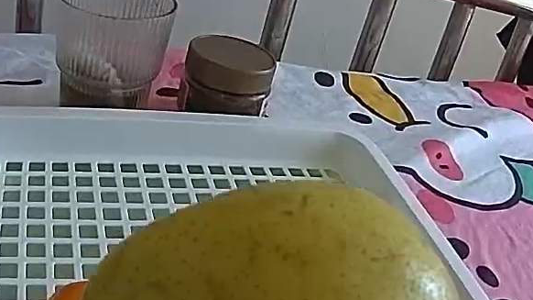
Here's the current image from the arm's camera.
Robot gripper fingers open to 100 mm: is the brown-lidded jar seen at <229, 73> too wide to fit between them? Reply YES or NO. NO.
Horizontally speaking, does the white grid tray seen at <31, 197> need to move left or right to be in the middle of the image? Right.
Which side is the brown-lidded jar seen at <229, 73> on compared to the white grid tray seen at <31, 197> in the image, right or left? Right.
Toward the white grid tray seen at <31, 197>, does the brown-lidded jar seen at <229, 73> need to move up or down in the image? Down.
